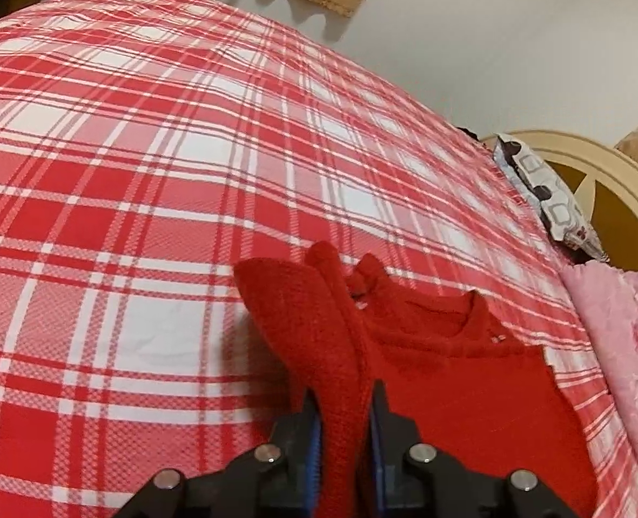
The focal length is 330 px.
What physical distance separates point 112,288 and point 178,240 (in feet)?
0.162

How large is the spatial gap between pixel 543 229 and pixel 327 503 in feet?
3.330

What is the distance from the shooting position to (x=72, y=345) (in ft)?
0.375

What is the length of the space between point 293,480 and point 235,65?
1.571 ft

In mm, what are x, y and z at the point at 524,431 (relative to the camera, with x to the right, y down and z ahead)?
(170, 138, 208)

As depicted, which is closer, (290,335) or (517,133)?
(290,335)

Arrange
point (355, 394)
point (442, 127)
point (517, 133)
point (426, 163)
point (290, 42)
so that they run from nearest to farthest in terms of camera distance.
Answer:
point (355, 394), point (426, 163), point (290, 42), point (442, 127), point (517, 133)

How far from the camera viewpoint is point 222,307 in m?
0.167

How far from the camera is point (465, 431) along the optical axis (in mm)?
183

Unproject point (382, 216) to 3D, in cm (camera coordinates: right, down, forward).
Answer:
(6.1, -4.1, 31.4)

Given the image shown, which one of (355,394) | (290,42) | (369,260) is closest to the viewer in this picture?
(355,394)

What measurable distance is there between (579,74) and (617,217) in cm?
87.7

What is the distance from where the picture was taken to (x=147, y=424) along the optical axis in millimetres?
113

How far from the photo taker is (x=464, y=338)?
0.808 feet

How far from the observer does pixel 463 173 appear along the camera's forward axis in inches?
25.72

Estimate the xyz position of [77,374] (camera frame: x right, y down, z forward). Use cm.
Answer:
(-10.6, 4.4, 10.9)

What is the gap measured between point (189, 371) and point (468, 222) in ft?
1.411

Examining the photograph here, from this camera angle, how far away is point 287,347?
120mm

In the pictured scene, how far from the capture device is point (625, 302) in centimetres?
55.8

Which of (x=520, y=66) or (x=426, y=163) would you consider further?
(x=520, y=66)

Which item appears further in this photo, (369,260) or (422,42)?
(422,42)

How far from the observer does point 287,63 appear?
510mm

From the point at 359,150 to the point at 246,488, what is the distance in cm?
39.0
